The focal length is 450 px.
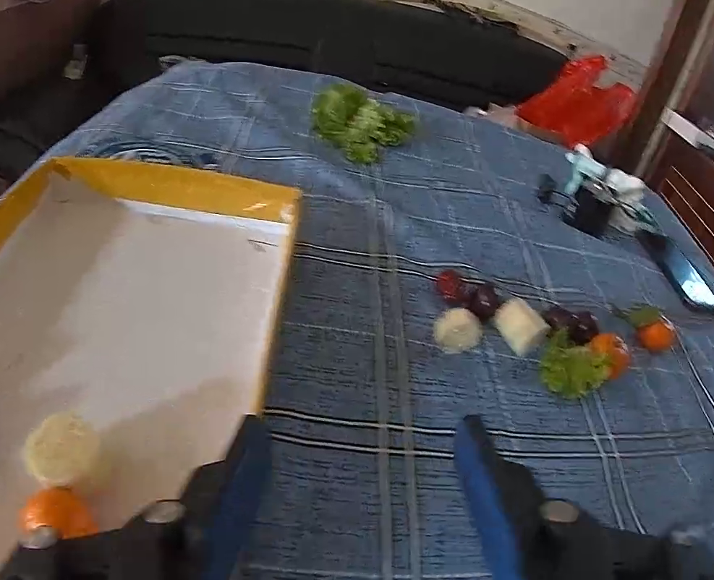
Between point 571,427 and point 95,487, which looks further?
point 571,427

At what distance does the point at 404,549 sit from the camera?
0.631 ft

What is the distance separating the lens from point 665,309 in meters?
0.41

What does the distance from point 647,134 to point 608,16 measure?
1.800ft

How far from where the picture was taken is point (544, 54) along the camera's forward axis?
4.595 feet

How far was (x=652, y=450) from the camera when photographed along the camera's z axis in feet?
0.88

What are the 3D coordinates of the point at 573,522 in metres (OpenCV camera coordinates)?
(0.040, 0.043, 0.068)

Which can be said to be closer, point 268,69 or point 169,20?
point 268,69

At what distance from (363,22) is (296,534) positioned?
5.059 ft

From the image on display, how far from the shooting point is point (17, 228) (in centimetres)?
27.8

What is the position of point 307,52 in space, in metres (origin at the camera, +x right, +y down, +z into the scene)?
(-0.170, -0.807, 1.352)

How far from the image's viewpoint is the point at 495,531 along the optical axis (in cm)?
7.3

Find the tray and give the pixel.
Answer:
[260, 351]

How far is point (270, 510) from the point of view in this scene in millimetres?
195

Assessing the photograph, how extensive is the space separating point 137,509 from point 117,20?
5.588 ft

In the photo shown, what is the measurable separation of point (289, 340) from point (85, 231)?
0.635 ft

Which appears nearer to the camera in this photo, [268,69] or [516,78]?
[268,69]

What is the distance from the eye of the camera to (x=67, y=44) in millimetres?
1167
